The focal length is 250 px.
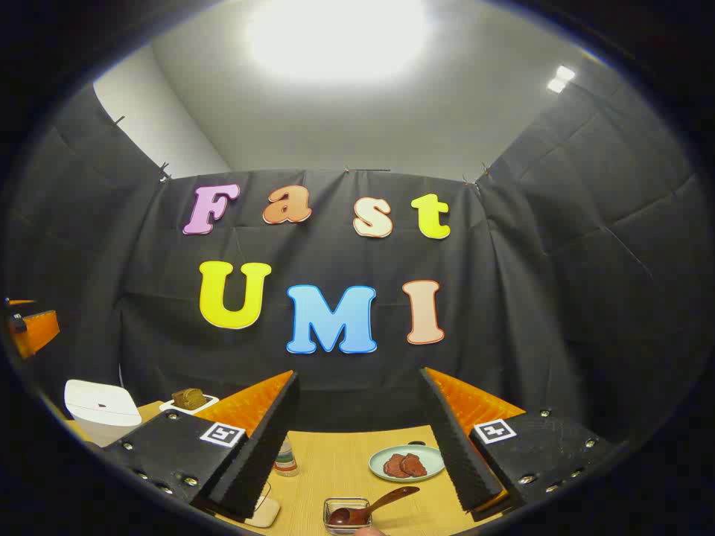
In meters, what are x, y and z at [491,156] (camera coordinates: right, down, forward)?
(1.745, -1.664, 2.462)

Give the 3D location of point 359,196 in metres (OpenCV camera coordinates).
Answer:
(0.010, -0.422, 1.191)

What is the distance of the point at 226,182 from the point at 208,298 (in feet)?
2.40

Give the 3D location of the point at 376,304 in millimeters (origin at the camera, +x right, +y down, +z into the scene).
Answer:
(76, 163, 944)

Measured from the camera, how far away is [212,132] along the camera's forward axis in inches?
76.98

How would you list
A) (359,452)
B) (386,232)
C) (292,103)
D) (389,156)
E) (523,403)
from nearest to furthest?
(359,452) → (523,403) → (386,232) → (292,103) → (389,156)

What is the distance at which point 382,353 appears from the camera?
865 mm

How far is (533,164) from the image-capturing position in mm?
819

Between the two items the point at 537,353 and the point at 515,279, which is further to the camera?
the point at 515,279

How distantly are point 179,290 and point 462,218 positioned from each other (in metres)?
1.45

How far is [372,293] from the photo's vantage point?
3.133ft

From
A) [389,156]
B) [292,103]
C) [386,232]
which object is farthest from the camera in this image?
[389,156]

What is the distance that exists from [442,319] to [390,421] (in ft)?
1.72

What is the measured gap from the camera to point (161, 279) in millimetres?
867

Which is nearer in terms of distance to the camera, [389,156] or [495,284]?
[495,284]

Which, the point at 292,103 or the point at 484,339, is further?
the point at 292,103

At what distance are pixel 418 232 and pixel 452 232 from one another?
0.598 feet

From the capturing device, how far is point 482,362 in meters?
0.82

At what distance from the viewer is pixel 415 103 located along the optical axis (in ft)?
6.05

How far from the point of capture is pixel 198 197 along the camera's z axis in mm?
1052

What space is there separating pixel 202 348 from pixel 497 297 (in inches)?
50.91

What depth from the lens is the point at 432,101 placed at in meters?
1.79

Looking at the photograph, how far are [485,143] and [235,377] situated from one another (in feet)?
11.06
